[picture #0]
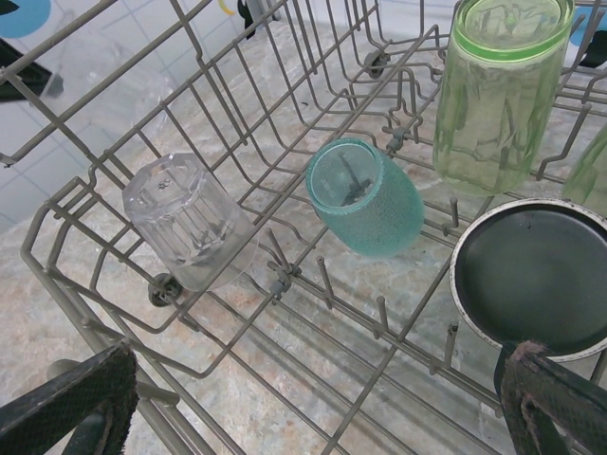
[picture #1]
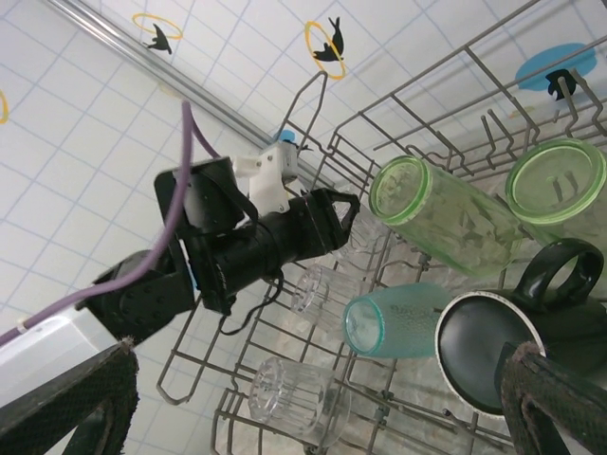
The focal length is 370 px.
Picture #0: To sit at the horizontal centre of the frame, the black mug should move left.
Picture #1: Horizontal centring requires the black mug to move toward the left.
